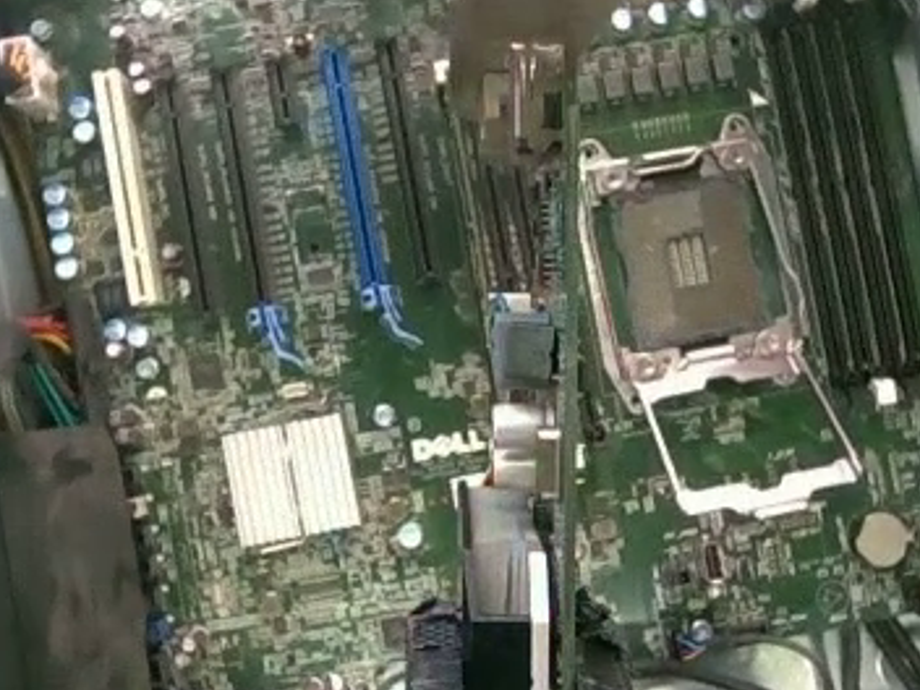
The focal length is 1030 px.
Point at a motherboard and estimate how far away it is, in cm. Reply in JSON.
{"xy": [294, 246], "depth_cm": 38.0}
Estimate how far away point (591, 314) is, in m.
0.38
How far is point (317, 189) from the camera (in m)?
0.38
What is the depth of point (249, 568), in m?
0.38
